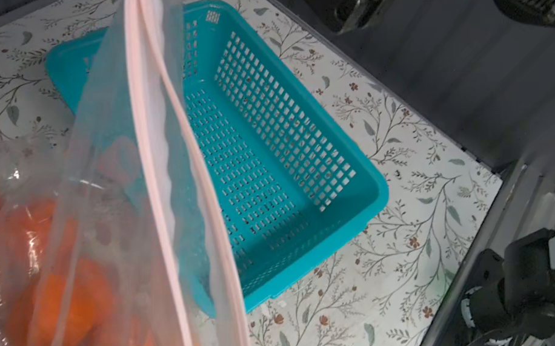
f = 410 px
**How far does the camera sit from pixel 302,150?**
Roughly 55.0 cm.

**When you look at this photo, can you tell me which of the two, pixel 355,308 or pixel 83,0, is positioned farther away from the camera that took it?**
Pixel 83,0, it's more distant.

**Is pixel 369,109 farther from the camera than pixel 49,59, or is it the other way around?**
Probably pixel 369,109.

